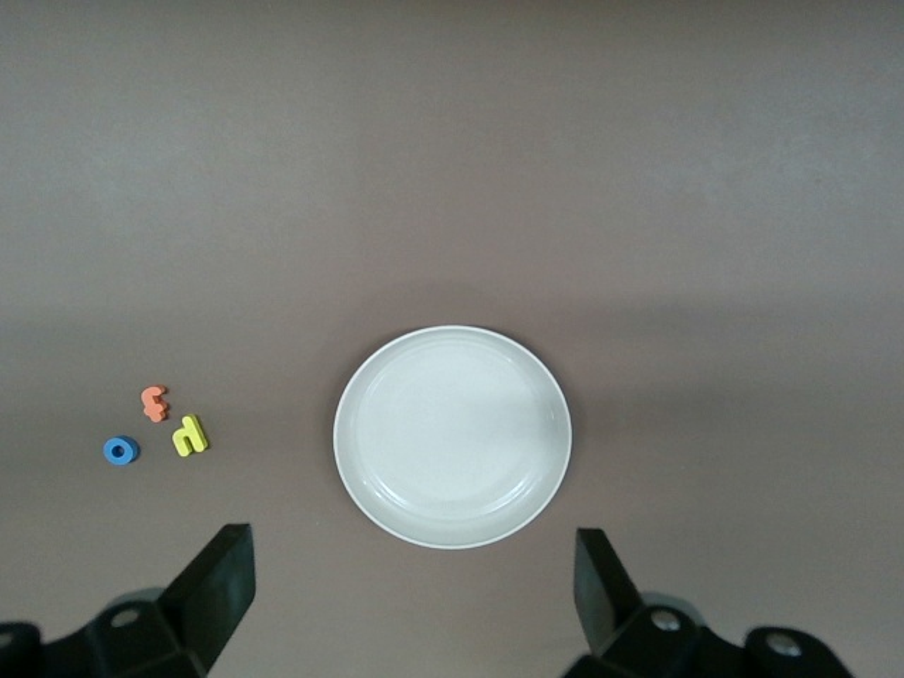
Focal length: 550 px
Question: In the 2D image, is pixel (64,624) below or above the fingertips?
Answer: Below

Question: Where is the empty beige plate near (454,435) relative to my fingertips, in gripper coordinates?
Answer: 12 millimeters to the right, 58 millimeters down, 306 millimeters forward

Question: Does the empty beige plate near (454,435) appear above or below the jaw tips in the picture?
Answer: Above

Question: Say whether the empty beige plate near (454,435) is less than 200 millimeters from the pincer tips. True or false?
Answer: False

